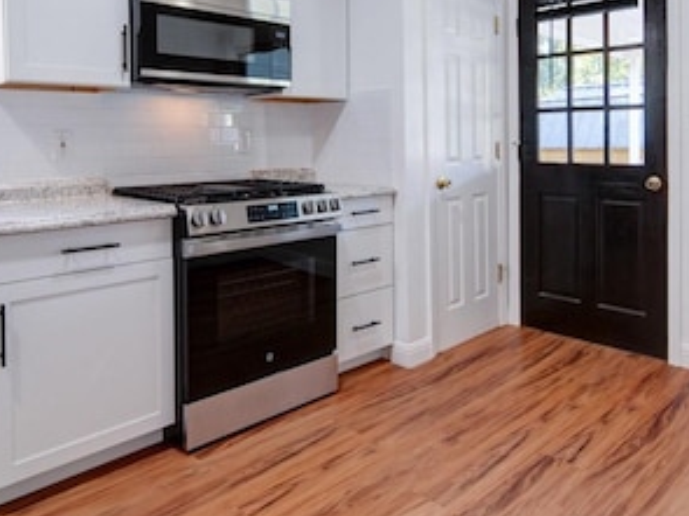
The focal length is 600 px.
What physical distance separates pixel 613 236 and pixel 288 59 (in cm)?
199

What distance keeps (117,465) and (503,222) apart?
2466 millimetres

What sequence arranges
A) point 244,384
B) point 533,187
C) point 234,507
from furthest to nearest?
point 533,187
point 244,384
point 234,507

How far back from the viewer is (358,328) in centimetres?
309

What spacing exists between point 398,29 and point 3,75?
1.81 m

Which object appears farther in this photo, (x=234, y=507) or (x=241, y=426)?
(x=241, y=426)

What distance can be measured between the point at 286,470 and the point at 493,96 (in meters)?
2.36

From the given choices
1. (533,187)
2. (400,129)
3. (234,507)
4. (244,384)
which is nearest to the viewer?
(234,507)

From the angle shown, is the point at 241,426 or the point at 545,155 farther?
the point at 545,155

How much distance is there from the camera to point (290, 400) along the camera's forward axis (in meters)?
2.73

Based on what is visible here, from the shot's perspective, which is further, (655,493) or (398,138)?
(398,138)

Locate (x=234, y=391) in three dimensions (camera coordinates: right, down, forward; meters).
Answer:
(-0.44, 0.50, 2.52)

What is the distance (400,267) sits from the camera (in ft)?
10.5

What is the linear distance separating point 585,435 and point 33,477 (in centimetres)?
203

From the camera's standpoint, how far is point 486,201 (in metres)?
3.59

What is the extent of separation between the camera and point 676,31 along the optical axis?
2.88 metres

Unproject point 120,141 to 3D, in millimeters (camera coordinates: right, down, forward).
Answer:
(-1047, -562, 2738)

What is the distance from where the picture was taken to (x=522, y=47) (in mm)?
3460

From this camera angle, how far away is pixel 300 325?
272 cm

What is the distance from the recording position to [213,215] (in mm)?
2307

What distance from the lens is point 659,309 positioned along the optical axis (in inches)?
127

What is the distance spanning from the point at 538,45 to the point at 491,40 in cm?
27

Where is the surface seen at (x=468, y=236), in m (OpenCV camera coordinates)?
(0.71, -0.15, 3.50)
